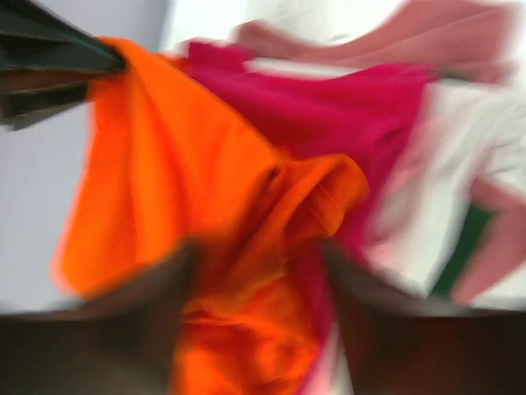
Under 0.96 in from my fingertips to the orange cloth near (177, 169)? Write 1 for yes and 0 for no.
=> 0
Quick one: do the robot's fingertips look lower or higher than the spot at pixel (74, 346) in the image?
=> higher
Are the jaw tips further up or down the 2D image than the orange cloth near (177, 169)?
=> down
